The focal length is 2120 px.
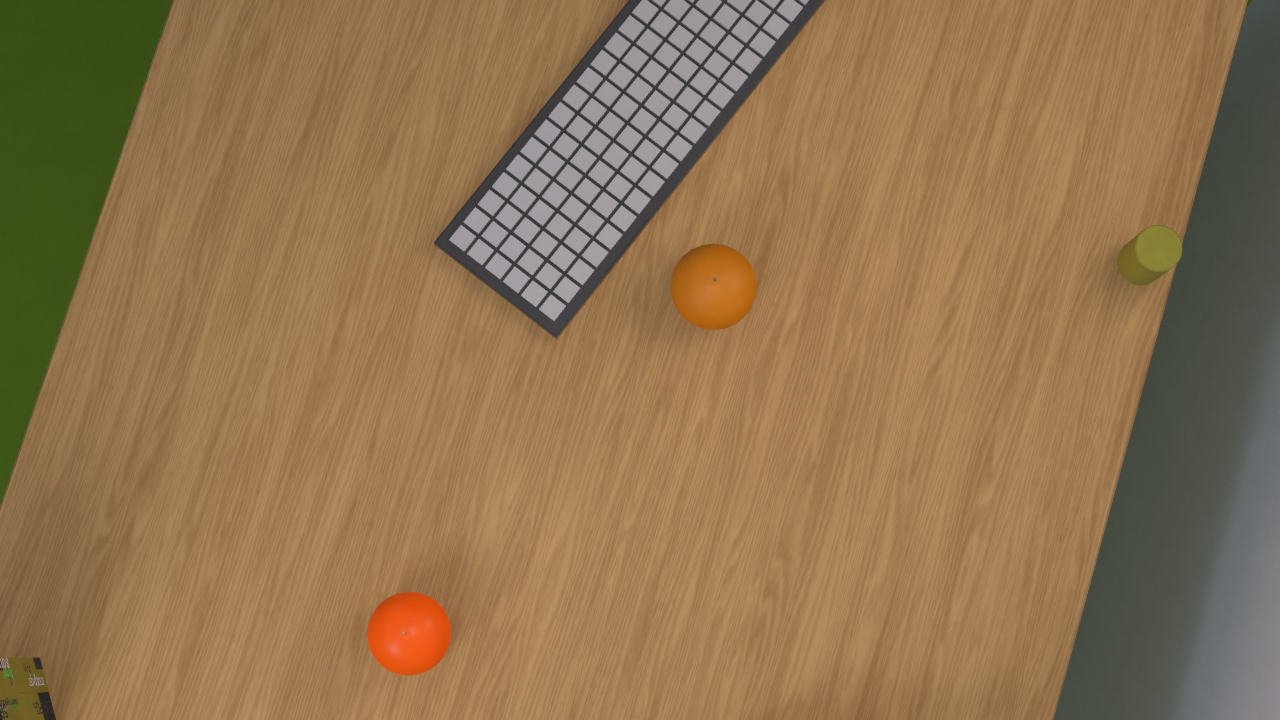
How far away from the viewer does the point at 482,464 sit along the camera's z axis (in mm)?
1754

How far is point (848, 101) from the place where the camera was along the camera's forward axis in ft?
5.891

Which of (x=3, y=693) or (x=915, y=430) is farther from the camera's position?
(x=915, y=430)

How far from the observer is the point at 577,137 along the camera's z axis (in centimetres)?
177.4

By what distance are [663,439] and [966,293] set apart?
11.07 inches

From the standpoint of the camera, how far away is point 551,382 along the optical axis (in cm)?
176.3

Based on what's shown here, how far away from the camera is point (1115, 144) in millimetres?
1791

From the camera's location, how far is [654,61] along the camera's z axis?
1.783 metres

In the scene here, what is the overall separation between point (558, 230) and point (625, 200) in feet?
0.201

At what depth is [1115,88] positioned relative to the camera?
179.7cm

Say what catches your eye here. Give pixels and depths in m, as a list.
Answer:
- cylinder [1149,255]: 1.709 m

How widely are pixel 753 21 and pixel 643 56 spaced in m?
0.098

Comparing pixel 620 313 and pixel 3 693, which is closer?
pixel 3 693

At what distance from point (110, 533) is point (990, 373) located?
738mm

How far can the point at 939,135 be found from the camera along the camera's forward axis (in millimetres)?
1792

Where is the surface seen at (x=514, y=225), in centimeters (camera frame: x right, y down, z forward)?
(-10.4, -11.2, 176.6)

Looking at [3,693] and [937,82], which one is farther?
[937,82]

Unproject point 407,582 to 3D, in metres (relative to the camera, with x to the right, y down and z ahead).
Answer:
(-0.191, 0.182, 1.741)
